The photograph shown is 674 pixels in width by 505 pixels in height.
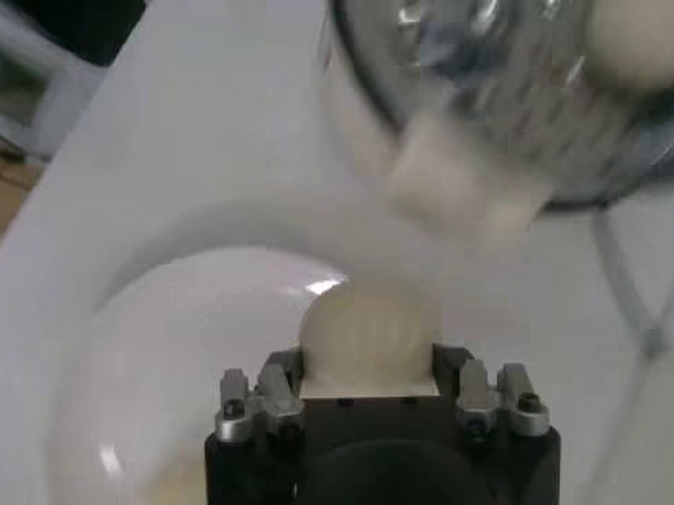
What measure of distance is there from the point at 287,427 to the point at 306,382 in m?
0.082

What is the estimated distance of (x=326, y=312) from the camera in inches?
9.13

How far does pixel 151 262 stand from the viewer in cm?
40.2

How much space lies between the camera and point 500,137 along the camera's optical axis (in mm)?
298

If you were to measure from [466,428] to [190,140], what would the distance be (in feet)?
1.169

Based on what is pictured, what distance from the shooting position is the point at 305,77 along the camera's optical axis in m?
0.427

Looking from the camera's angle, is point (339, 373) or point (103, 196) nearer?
point (339, 373)

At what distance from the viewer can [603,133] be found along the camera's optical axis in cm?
30.1

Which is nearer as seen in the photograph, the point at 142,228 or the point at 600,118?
the point at 600,118

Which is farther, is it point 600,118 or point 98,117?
point 98,117

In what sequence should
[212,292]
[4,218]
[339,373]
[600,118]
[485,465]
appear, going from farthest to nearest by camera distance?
1. [4,218]
2. [212,292]
3. [600,118]
4. [339,373]
5. [485,465]

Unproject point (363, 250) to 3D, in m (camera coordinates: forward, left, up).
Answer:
(0.426, -0.025, 0.002)

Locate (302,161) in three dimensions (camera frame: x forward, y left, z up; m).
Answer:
(0.423, 0.031, 0.084)

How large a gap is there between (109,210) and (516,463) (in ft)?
1.254

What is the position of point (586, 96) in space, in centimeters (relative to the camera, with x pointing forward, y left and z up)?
(30.3, -17.2, 10.7)

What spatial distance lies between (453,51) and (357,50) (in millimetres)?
67

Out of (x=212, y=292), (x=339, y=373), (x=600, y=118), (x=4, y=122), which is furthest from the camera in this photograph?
(x=4, y=122)

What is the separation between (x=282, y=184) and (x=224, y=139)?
65mm

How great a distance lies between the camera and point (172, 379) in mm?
394

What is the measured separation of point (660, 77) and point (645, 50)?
2.3cm

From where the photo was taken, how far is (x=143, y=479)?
0.387m

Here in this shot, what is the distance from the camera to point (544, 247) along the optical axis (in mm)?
450

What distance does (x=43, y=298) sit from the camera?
39.1cm
